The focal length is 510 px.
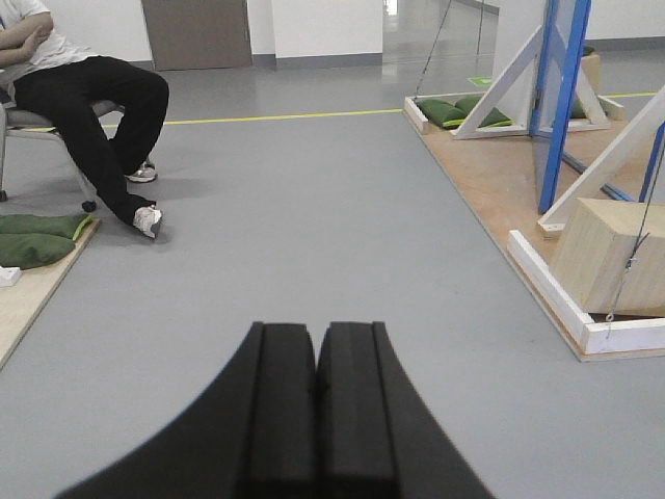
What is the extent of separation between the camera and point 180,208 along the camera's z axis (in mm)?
2248

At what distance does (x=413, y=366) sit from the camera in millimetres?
1330

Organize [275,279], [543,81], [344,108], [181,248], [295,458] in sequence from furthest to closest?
[344,108], [543,81], [181,248], [275,279], [295,458]

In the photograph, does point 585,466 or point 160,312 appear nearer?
point 585,466

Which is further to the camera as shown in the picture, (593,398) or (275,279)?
(275,279)

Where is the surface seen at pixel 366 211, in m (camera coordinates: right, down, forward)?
(0.191, -0.058, 2.140)

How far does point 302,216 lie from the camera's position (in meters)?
2.129

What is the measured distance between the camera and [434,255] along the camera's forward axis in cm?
181.4

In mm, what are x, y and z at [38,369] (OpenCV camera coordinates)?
(-757, 388, 1393)

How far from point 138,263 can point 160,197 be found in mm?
587

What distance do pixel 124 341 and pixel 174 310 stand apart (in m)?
0.175

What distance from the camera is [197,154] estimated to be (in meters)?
2.855

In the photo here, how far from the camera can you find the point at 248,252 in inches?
74.69

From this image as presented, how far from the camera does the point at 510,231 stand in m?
1.756

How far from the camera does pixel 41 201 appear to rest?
236.4 centimetres

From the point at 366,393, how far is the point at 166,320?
1551 millimetres

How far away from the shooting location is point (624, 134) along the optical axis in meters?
1.703

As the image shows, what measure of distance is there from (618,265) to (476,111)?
161.7 cm

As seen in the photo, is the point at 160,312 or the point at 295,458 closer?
the point at 295,458

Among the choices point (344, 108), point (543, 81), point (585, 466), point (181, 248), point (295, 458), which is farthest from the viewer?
point (344, 108)

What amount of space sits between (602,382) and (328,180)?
4.854ft

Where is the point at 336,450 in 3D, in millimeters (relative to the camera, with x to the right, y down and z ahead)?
(3, 38, 87)

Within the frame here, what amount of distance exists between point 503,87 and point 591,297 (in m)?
1.631
